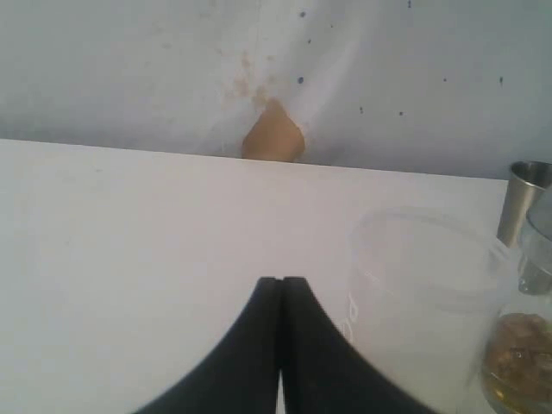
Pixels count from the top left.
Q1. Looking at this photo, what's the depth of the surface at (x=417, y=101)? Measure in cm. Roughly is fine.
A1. 75 cm

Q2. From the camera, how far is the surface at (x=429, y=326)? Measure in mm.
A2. 241 mm

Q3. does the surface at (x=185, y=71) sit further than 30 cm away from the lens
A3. yes

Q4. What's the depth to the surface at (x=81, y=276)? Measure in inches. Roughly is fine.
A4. 17 in

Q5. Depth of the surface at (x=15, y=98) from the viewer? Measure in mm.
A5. 715 mm

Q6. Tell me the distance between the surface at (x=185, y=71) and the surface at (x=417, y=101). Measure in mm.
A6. 402 mm

